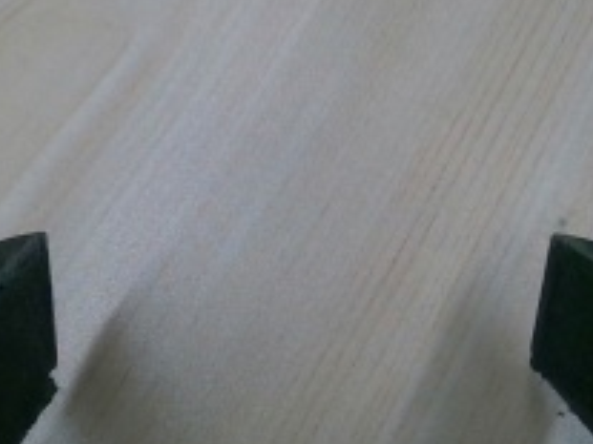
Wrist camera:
How far back from the lens is point (x=557, y=41)? Answer in a sentence.
It's about 5.3 inches away.
How far back from the lens is point (x=12, y=376)? Answer in a sentence.
It's about 3.0 inches away.
How far back from the lens is point (x=582, y=230)? Answer in a sentence.
It's about 4.7 inches away.
